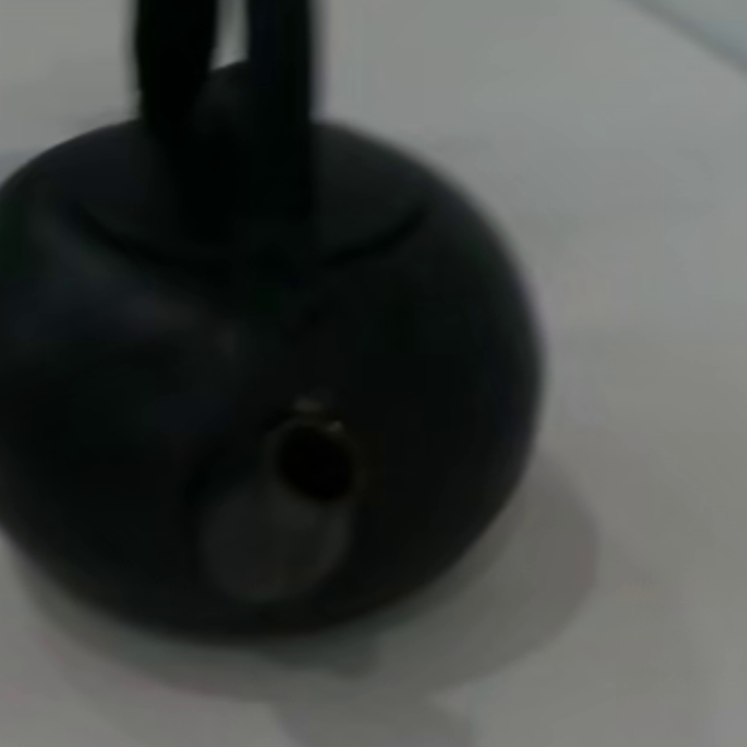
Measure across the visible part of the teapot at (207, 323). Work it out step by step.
True size: about 12.0 cm
Edges: (76, 140), (403, 597)
Apparent size = sqrt((403 - 76)^2 + (597 - 140)^2) = 562 px
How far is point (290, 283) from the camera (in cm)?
26.8
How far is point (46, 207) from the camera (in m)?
0.295
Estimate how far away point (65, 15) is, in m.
0.653
